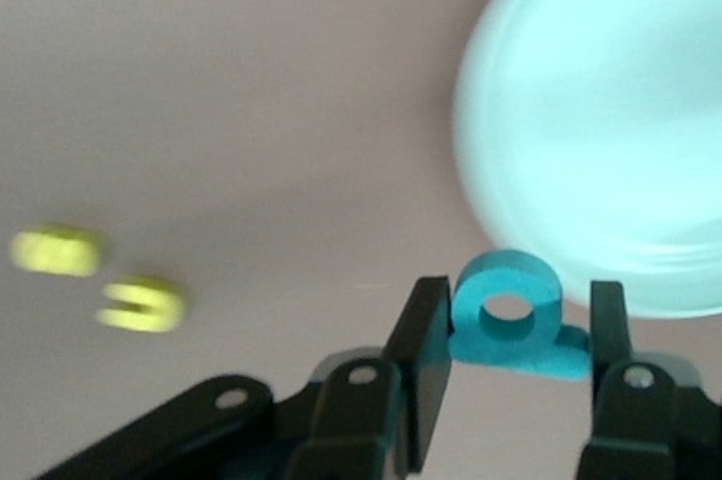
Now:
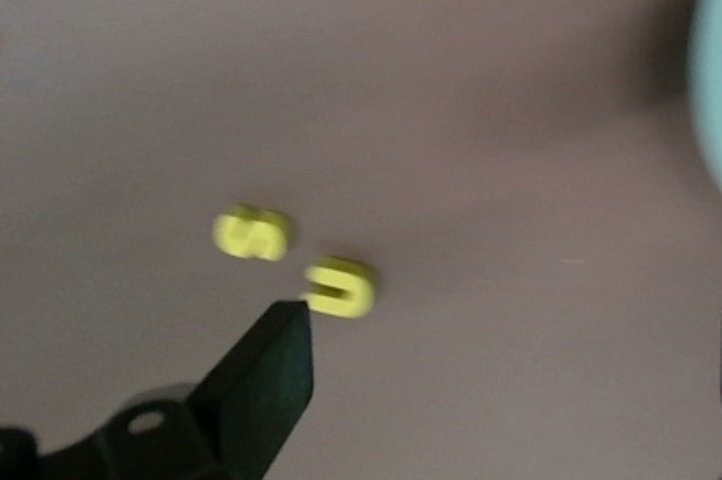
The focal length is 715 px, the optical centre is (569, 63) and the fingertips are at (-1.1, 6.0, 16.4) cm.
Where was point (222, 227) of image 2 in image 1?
[21, 243]
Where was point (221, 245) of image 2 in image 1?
[17, 261]
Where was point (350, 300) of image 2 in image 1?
[155, 315]
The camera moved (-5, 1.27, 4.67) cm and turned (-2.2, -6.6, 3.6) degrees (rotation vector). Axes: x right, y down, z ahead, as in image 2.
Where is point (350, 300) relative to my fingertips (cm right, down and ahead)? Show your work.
Match in image 1: (155, 315)
Lens distortion: small
Without the rotation = (155, 315) rotated by (2.2, 6.6, -3.6) degrees = (277, 293)
Parallax in x = 277 - 350 = -73 px
Pixels from centre = 277 - 569 = -292 px
Depth = (focal length · move right - pixels from centre · move ahead) / parallax = (715 · (-5) - (-292) · 4.67) / (-73) = (-3575 - (-1363.64)) / (-73) = -2211.36 / (-73) = 30.3 cm
Right of the camera ≈ -9.4 cm
Down from the camera ≈ 10.2 cm
From the fingertips = (right, down, depth) - fingertips = (-9.4, 10.2, 30.3) - (-1.1, 6.0, 16.4) = (-8.3, 4.2, 13.9) cm
Between the fingers? no
